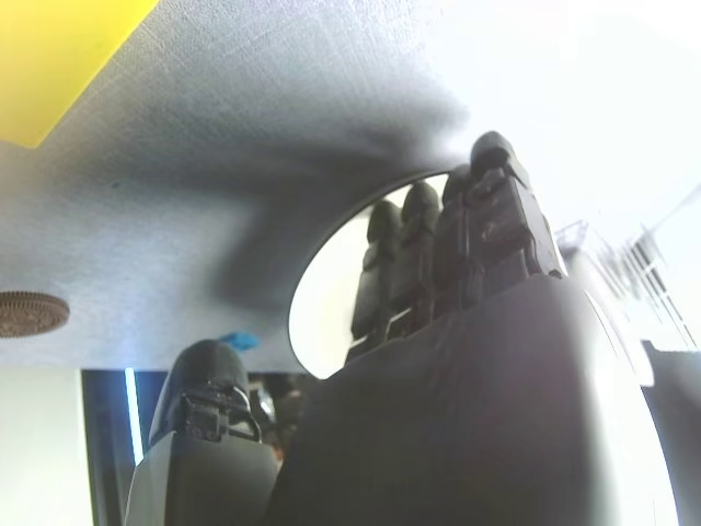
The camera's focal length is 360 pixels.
The spot at (118, 61) lies at roughly 0.097 m from the camera.
The spot at (576, 67) lies at roughly 0.166 m from the camera.
The spot at (102, 106) lies at roughly 0.106 m from the camera.
The spot at (359, 41) lies at roughly 0.118 m from the camera.
The spot at (628, 169) lies at roughly 0.295 m from the camera.
The spot at (94, 477) lies at roughly 0.453 m from the camera.
The distance from the camera to the spot at (577, 189) is 0.295 m.
